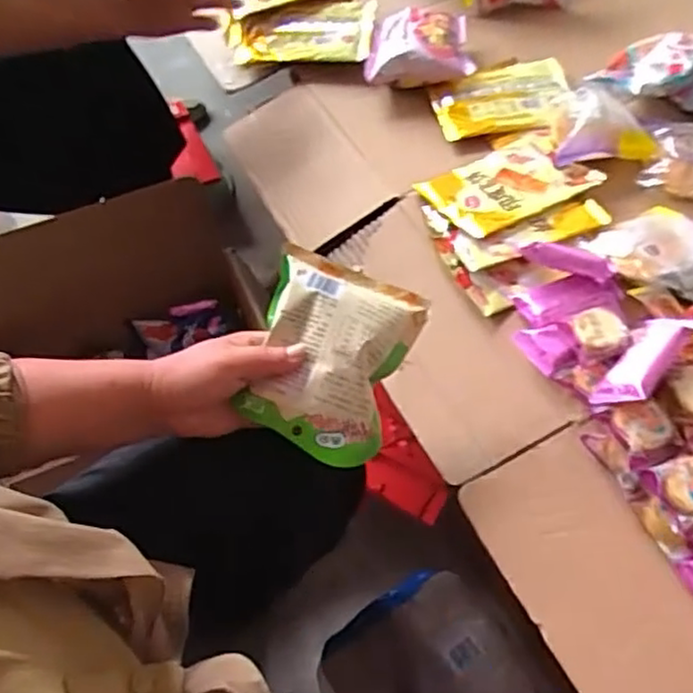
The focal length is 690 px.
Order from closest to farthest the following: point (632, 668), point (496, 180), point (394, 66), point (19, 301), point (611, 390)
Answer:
point (632, 668) < point (611, 390) < point (496, 180) < point (394, 66) < point (19, 301)

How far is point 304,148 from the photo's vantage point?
30.85 inches

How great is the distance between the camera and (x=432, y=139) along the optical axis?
0.749 m

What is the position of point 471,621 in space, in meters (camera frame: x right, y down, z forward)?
(0.144, 0.318, 0.802)

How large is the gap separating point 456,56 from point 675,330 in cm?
39.6

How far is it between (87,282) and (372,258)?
1.676ft

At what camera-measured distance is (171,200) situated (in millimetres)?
940

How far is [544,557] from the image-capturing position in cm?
53.4

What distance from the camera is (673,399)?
1.780 feet

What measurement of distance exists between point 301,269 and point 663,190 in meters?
0.377

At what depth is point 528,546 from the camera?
0.541 m

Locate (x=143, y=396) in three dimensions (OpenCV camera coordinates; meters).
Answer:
(-0.151, 0.038, 0.512)

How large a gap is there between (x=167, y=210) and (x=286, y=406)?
0.517 m

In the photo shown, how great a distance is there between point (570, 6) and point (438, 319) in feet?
1.659

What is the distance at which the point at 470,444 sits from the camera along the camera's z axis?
1.921 ft

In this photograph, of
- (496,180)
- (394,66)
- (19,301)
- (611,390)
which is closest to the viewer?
(611,390)

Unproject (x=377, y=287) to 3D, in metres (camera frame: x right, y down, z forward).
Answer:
(0.025, -0.048, 0.564)

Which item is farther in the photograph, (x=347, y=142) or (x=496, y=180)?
(x=347, y=142)

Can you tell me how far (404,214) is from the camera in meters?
0.705

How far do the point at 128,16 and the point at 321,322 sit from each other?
0.444 meters

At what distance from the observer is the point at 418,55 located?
75.9 cm

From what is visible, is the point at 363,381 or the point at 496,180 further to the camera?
the point at 496,180

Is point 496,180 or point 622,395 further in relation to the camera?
point 496,180
